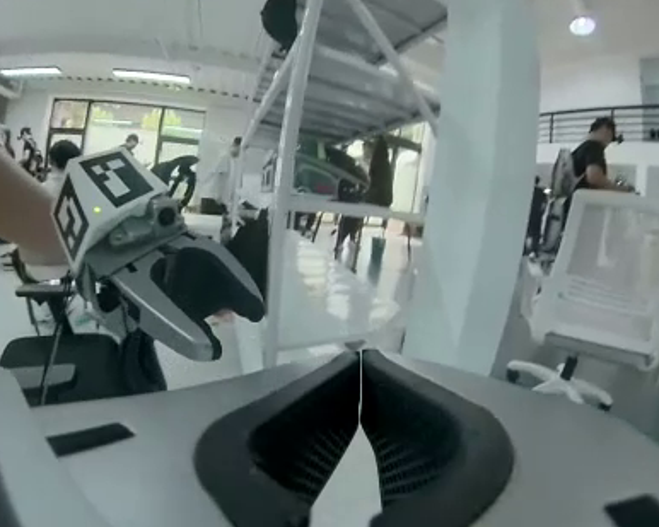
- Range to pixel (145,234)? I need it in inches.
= 7.6
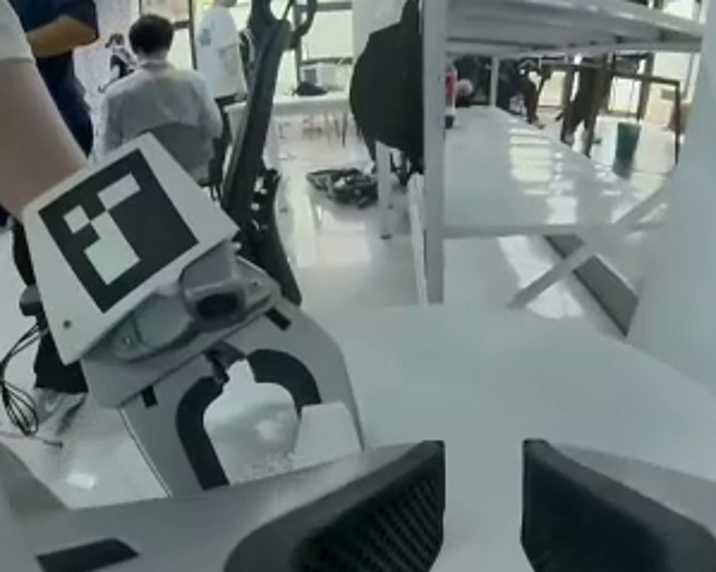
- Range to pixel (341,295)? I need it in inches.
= 63.7
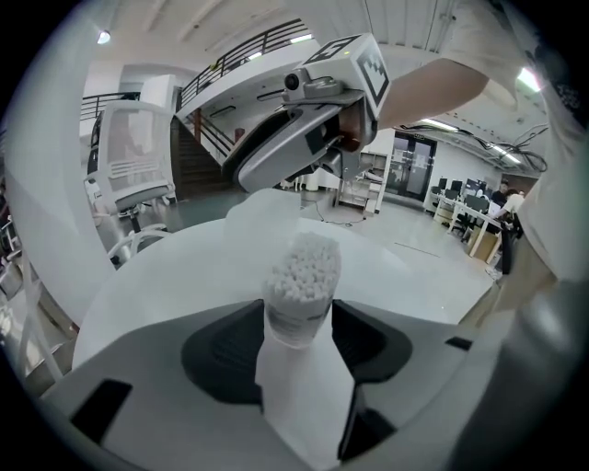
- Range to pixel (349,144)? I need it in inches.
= 4.9
